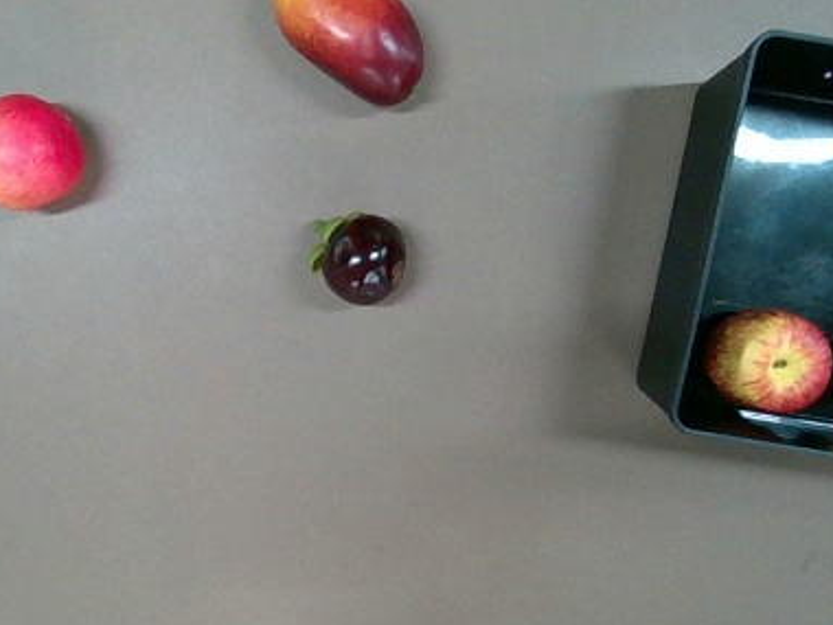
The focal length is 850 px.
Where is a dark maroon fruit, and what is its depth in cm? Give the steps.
Location: (358, 257)
Edges: (312, 258), (404, 258)
Size in the image = 404 - 312 = 92 px
Actual size ≈ 6.3 cm
Depth = focal length × actual size / size in the image = 850 × 6.3 / 92 = 58.2 cm
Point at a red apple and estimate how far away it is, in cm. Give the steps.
Location: (766, 354)
Edges: (768, 310), (768, 411)
Size in the image = 411 - 310 = 101 px
Actual size ≈ 6.7 cm
Depth = focal length × actual size / size in the image = 850 × 6.7 / 101 = 56.4 cm
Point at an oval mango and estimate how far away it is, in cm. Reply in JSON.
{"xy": [338, 16], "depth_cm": 53.4}
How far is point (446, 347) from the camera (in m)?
0.622
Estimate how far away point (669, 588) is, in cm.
64.6
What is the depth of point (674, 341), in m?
0.549
